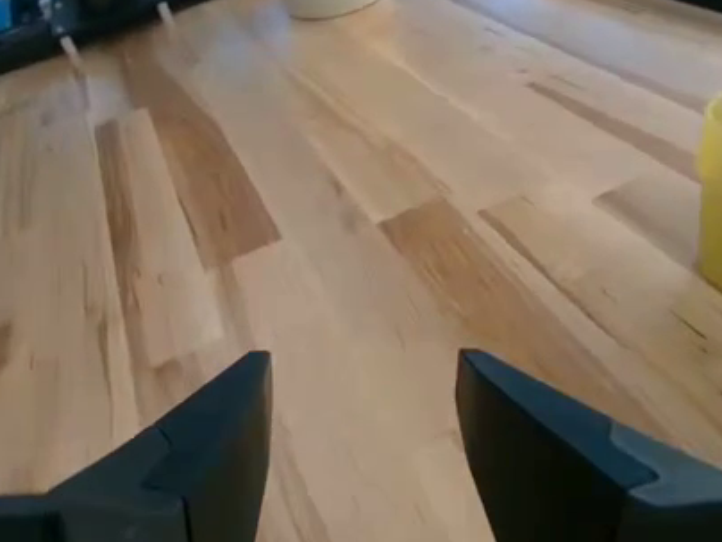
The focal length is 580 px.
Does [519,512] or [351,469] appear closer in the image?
[519,512]

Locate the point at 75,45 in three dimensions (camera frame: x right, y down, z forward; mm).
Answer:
(-296, -234, 577)

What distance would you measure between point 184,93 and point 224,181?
147mm

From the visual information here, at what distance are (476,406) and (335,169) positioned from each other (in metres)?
0.254

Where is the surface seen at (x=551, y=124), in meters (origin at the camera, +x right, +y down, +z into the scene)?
(0.105, -0.081, 0.332)

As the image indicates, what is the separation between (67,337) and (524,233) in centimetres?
22.0

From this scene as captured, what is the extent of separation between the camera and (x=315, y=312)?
0.253 meters

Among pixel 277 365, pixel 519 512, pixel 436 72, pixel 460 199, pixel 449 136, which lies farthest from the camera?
pixel 436 72

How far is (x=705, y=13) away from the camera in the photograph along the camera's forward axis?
399 mm

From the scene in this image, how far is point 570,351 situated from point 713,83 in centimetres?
21.3

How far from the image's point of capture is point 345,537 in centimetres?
18.0

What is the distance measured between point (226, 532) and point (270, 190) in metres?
0.273

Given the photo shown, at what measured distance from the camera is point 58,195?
36.4 cm

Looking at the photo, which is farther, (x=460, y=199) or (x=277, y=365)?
(x=460, y=199)

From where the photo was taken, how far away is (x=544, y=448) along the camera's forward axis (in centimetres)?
7.5

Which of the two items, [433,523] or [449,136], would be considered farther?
[449,136]

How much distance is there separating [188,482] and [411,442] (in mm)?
152

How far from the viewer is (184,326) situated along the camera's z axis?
0.259 meters

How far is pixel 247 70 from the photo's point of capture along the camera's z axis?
0.459 m

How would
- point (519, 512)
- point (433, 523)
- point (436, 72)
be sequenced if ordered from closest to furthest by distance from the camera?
point (519, 512) → point (433, 523) → point (436, 72)

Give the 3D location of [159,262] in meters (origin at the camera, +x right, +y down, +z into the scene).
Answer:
(-0.106, -0.005, 0.296)

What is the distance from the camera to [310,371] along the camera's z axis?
0.230m

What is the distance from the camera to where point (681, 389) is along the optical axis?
0.661ft
